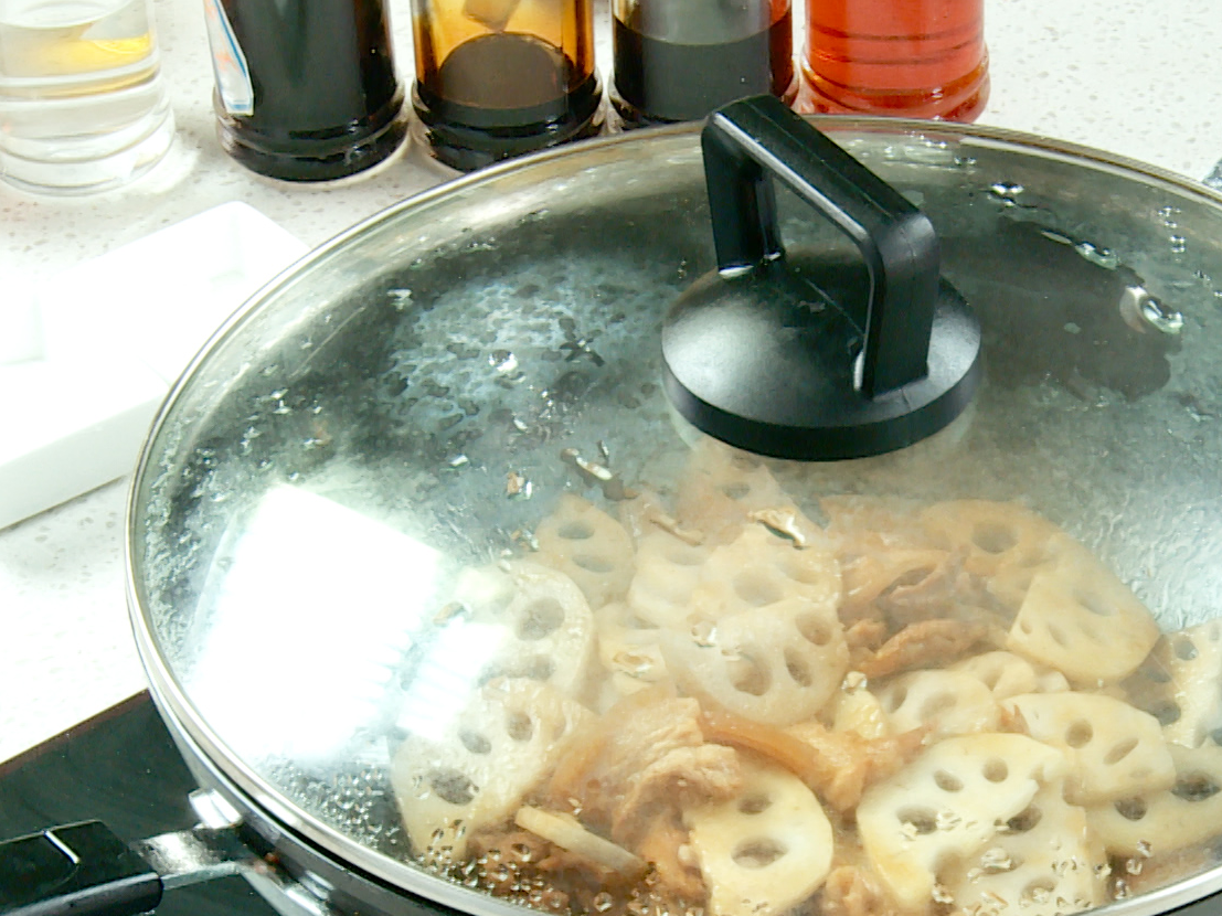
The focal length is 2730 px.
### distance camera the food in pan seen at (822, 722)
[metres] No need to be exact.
0.60 metres.

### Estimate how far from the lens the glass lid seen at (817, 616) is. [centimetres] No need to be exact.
62 centimetres.

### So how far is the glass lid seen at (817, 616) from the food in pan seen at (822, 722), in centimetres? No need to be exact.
3 centimetres.

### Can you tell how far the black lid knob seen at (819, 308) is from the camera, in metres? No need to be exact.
0.63 metres.

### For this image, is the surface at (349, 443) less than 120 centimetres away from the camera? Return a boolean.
True

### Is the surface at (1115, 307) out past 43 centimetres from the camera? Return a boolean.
True

